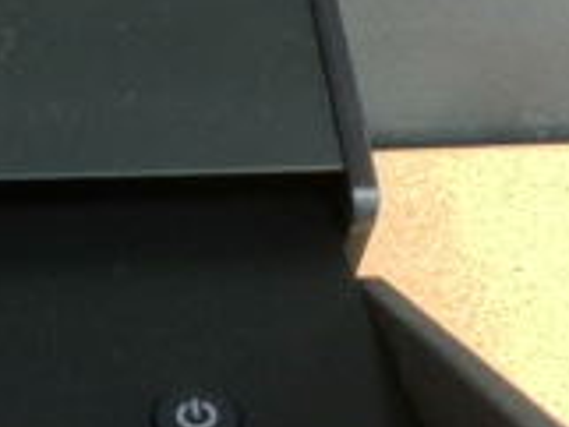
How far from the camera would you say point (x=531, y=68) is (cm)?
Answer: Around 58.1 cm
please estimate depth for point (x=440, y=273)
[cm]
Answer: Around 54.5 cm
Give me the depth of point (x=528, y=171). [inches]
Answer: Around 23.1 in
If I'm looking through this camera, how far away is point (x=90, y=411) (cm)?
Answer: Around 15.5 cm
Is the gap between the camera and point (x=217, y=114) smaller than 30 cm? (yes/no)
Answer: Yes
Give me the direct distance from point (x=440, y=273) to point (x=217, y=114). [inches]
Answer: Around 14.6 in
